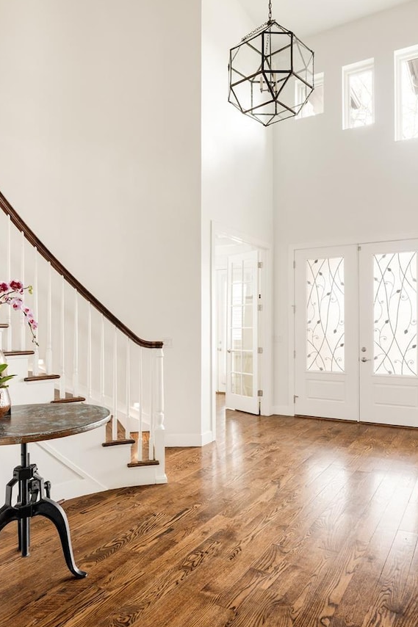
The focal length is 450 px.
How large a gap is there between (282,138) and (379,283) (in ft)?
8.43

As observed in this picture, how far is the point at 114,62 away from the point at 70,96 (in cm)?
61

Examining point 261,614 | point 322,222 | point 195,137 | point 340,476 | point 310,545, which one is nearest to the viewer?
point 261,614

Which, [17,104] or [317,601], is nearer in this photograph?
[317,601]

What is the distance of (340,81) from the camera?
6.25 m

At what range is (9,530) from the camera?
280cm

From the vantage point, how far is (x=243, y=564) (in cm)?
241

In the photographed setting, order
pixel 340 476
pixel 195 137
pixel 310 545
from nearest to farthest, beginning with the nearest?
pixel 310 545 < pixel 340 476 < pixel 195 137

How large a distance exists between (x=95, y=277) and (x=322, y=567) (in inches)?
144

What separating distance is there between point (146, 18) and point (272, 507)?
5039 mm

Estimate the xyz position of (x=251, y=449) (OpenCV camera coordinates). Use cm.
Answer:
(44, 142, 465)

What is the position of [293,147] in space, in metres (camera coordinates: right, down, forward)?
(1.22, -2.39, 6.55)

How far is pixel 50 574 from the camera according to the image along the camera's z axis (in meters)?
2.29

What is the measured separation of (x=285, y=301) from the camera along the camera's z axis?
6.55 metres

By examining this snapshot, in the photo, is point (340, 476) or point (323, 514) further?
point (340, 476)

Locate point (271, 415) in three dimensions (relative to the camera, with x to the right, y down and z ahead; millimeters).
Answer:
(902, 1473, 6471)

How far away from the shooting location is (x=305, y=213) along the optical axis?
21.1 feet

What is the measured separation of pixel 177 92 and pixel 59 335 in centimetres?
295

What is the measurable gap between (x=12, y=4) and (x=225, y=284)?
5.17 m

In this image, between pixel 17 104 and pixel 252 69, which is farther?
pixel 252 69

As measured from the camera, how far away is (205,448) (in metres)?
4.70

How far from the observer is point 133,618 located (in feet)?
6.38

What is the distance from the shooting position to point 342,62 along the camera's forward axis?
246 inches
